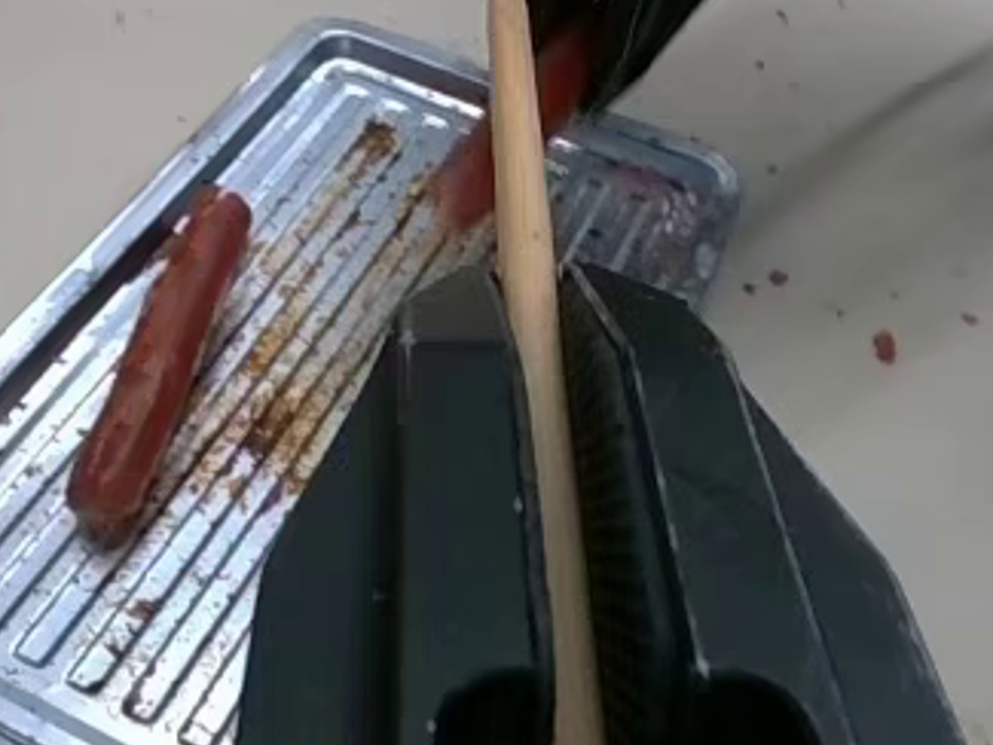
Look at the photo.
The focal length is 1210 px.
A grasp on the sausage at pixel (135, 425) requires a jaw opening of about 16 mm.
